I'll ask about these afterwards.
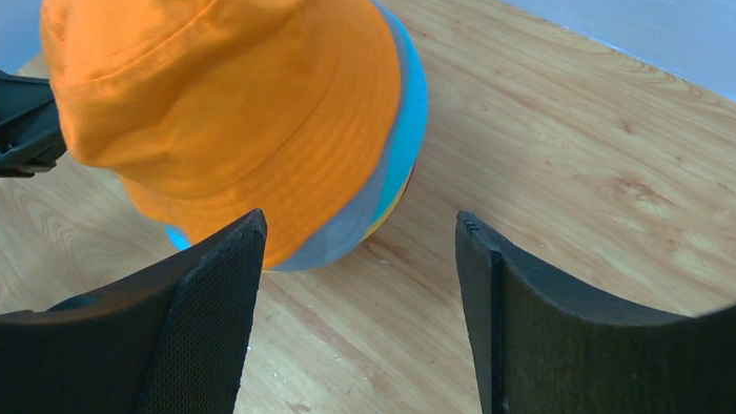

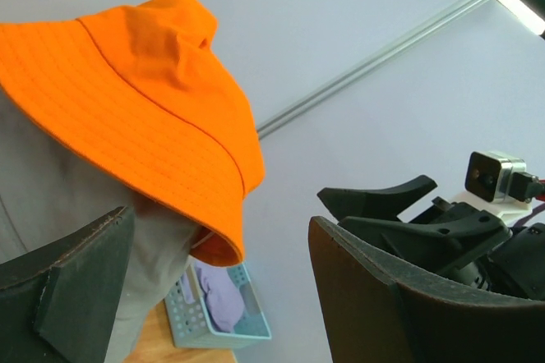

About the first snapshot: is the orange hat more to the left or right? left
